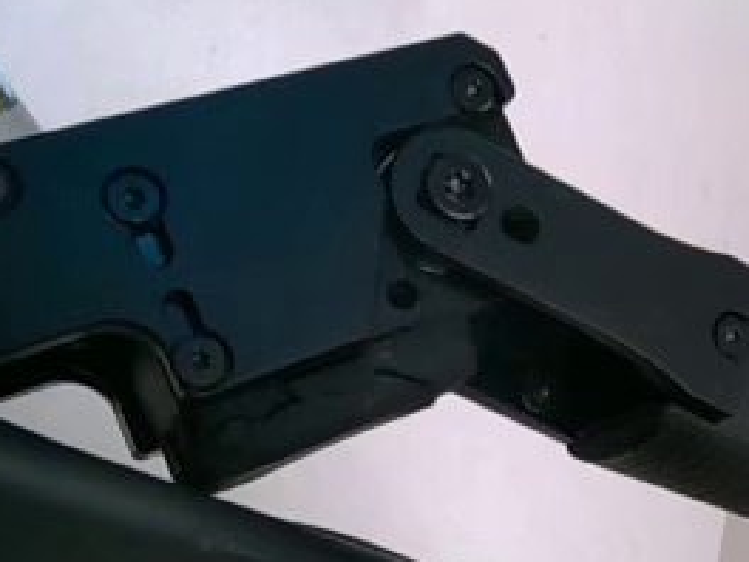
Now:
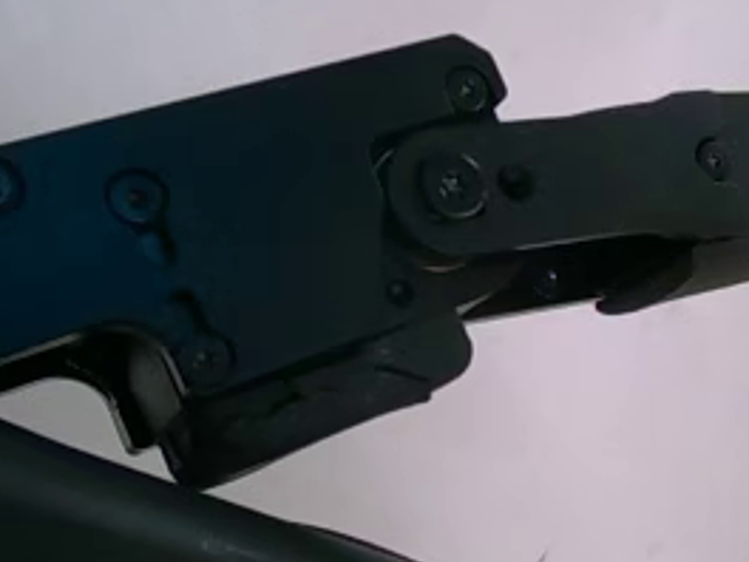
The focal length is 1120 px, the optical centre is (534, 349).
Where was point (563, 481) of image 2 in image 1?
[553, 502]
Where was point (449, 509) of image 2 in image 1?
[470, 557]
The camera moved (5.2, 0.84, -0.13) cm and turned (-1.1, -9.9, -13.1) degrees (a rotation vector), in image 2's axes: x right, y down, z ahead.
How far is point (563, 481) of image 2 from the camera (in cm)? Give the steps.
Match in image 1: (553, 502)
Lens distortion: small
Without the rotation = (553, 502) rotated by (1.1, 9.9, 13.1) degrees = (714, 505)
Disparity in x = 714 - 563 = 151 px
Pixels from centre = 714 - 534 = 180 px
Depth = (focal length * move right - pixels from centre * move ahead) / disparity = (1120 * 5.2 - 180 * (-0.13)) / 151 = (5824 - (-23.4)) / 151 = 5847.4 / 151 = 38.7 cm
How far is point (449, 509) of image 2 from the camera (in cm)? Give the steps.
Match in image 1: (470, 557)
Lens distortion: small
Without the rotation = (470, 557) rotated by (1.1, 9.9, 13.1) degrees = (619, 537)
Disparity in x = 619 - 449 = 170 px
Pixels from centre = 619 - 534 = 85 px
Depth = (focal length * move right - pixels from centre * move ahead) / disparity = (1120 * 5.2 - 85 * (-0.13)) / 170 = (5824 - (-11.05)) / 170 = 5835.05 / 170 = 34.3 cm
